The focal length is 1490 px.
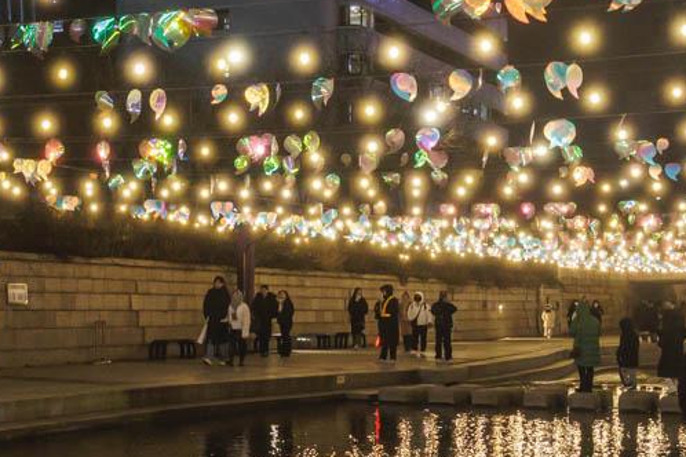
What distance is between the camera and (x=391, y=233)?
56.0 meters

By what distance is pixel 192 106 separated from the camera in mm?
39214

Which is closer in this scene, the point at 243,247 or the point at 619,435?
the point at 619,435

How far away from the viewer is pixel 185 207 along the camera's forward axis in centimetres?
4245

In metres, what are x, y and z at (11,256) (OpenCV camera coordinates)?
(-6.81, 0.59, 30.22)

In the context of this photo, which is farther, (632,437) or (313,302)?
(313,302)

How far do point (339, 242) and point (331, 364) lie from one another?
17.9 meters

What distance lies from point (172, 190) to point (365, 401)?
48.3 feet

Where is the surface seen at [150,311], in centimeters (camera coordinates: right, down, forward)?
(-467, 204, 3610)

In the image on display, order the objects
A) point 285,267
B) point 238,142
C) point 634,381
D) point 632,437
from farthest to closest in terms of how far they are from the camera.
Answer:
point 285,267, point 238,142, point 634,381, point 632,437

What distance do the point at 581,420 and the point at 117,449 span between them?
840cm

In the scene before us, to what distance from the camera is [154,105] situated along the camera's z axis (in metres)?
31.0

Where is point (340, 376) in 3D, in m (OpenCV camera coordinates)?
(-0.06, 2.91, 29.63)

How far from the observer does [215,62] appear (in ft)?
163

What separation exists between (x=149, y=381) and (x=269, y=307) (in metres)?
10.1

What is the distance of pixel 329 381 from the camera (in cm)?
2900

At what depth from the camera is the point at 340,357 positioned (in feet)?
129

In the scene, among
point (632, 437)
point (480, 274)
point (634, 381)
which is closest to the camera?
point (632, 437)

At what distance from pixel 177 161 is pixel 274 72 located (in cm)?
2896

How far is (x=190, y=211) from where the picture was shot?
42.8 meters

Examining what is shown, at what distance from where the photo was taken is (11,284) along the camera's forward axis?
96.8ft

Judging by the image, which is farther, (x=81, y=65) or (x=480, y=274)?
(x=480, y=274)

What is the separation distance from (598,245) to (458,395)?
51409mm
